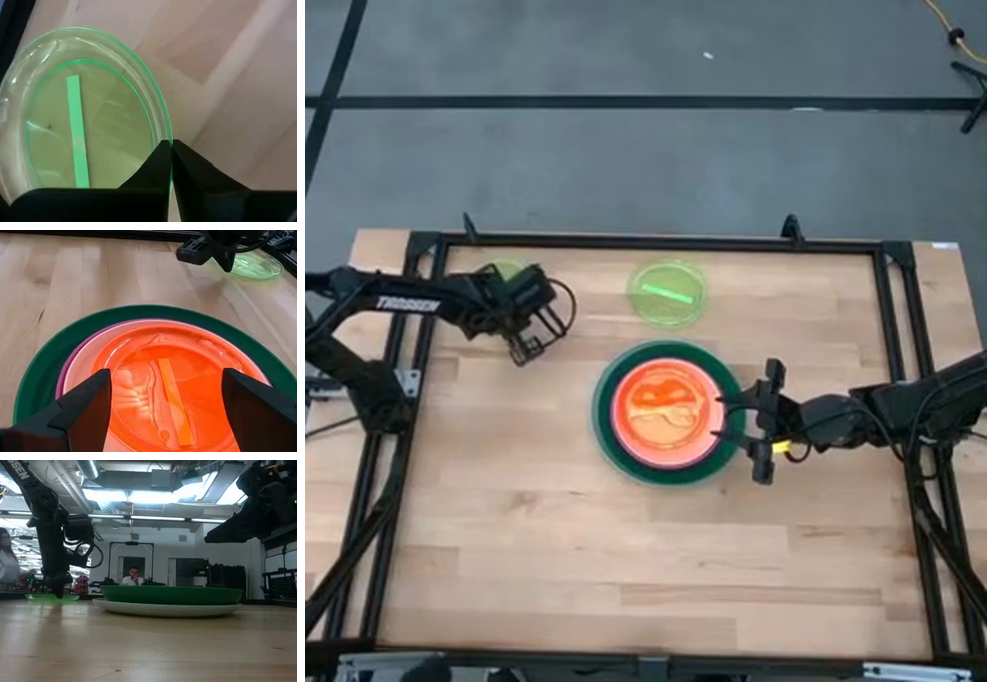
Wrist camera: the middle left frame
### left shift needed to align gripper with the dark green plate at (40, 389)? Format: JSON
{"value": true}

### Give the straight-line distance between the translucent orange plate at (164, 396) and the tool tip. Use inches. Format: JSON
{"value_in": 5.2}

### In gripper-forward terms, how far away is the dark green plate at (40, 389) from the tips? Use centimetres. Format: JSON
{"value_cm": 8.7}

